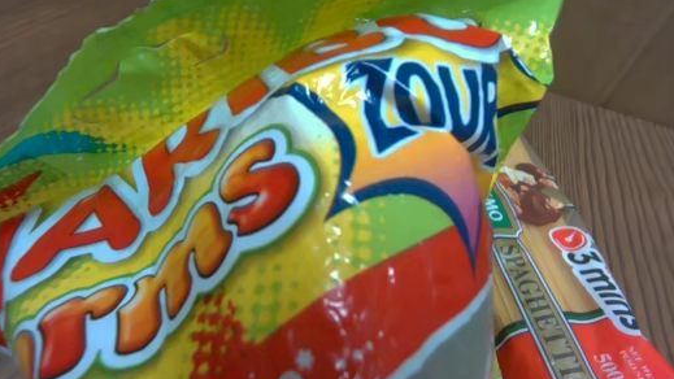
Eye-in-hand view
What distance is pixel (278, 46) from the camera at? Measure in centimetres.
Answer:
About 7.4 cm from the camera.
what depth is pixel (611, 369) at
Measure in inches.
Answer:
Close to 6.8 in.
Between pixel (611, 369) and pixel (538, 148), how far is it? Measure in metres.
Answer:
Just about 0.229 m.
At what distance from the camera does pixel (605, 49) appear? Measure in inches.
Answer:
Around 15.7 in.
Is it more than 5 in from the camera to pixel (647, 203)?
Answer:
yes
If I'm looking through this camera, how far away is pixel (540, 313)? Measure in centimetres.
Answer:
It's roughly 19.6 cm from the lens.
